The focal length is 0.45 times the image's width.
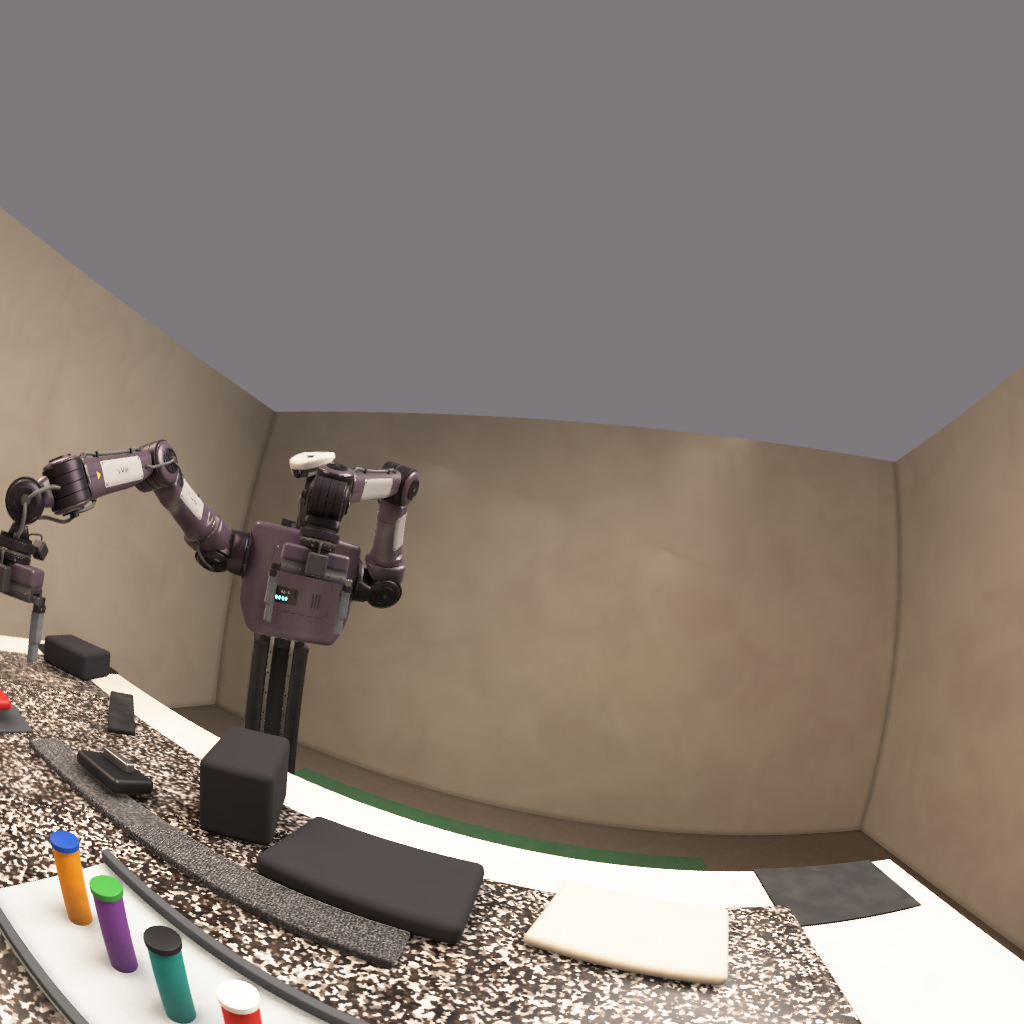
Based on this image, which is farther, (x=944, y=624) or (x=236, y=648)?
(x=236, y=648)

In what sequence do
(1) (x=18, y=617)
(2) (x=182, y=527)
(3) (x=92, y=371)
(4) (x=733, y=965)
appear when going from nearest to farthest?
(4) (x=733, y=965) → (2) (x=182, y=527) → (1) (x=18, y=617) → (3) (x=92, y=371)

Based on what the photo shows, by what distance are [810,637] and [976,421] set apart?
1.479 metres

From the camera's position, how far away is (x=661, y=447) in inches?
101.99

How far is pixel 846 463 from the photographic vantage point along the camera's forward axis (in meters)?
2.324

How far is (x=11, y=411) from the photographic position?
4.056 feet

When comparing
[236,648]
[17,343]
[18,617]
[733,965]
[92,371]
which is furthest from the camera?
[236,648]

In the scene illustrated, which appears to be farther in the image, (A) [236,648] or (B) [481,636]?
(A) [236,648]

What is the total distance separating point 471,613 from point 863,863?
227.4 centimetres

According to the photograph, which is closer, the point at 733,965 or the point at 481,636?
the point at 733,965

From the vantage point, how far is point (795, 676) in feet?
6.950

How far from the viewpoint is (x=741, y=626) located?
225.7 centimetres

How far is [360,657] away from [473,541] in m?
1.005

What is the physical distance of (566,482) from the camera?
8.708 feet

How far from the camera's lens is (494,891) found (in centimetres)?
40.4

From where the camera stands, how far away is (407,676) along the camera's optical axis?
2558mm

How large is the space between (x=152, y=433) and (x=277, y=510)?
1.082 m

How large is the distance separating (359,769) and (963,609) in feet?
11.220

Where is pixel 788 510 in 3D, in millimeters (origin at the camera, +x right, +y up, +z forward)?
(1587, 9, 2346)

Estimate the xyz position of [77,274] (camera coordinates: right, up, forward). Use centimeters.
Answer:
(-224.6, 122.8, 141.7)

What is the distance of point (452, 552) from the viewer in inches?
105.84

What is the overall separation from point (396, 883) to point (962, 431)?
278.8 cm

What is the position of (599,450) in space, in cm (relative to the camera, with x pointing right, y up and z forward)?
(51.0, 35.8, 266.2)
